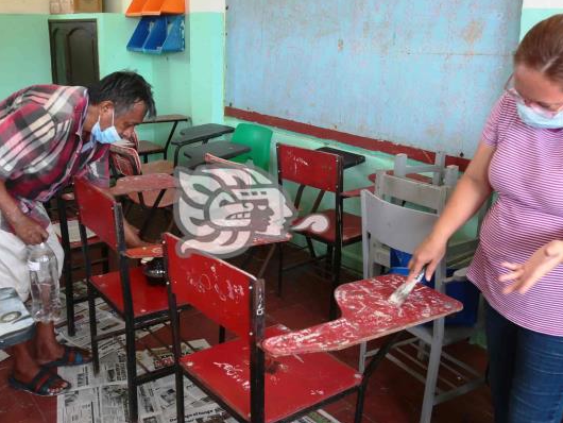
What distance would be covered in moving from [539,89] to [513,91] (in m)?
0.14

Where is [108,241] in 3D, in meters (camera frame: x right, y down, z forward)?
(-0.60, 0.10, 1.92)

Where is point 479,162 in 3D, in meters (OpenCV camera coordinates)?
(0.51, -0.13, 1.48)

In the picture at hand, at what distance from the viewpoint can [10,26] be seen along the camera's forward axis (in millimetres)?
5582

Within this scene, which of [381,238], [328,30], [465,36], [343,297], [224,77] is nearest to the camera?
[343,297]

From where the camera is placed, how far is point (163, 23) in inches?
185

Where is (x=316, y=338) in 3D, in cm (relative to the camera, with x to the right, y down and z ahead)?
(7, 28, 124)

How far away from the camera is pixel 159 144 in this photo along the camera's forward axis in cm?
492

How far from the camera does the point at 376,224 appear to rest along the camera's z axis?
1.98 meters

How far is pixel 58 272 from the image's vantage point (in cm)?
236

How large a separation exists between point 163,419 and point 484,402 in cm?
126

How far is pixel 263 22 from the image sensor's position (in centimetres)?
376

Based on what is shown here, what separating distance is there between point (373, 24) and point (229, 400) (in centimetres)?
229

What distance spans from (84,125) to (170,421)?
1.12 m

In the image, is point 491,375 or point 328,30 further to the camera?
point 328,30

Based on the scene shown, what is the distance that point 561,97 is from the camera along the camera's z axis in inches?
44.5

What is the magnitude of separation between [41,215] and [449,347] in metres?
1.91

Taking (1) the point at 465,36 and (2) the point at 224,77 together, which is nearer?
(1) the point at 465,36

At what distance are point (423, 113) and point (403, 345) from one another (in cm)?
117

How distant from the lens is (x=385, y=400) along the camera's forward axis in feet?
7.42

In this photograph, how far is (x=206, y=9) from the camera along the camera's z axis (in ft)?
13.7

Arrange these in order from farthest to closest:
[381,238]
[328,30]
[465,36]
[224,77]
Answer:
[224,77] → [328,30] → [465,36] → [381,238]

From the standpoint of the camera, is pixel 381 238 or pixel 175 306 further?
pixel 381 238
